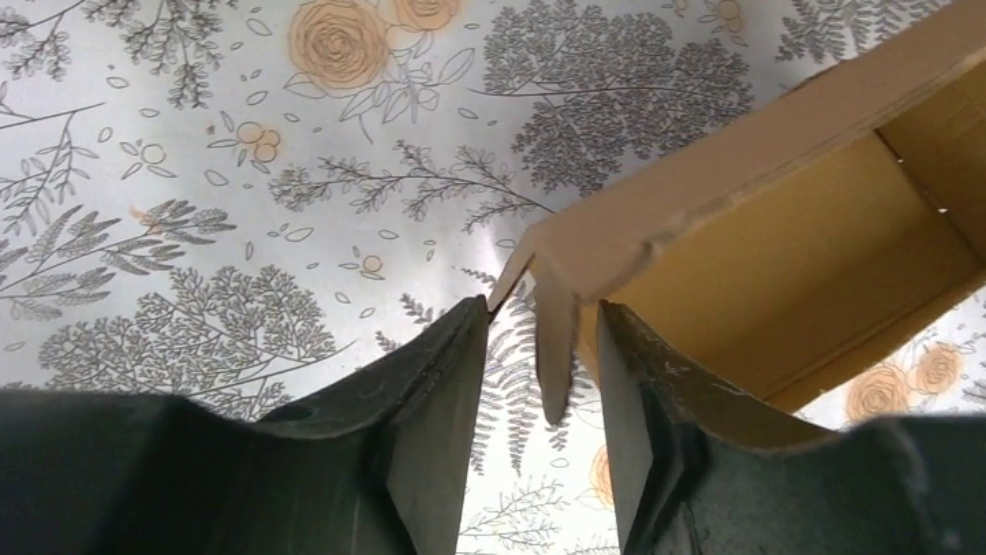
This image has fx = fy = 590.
### In the camera view, which way is the floral cloth @ (287, 112) from the box @ (790, 245): left or right?
left

### In the image, to move the floral cloth @ (287, 112) to the box @ (790, 245), is the direction down or up?
down

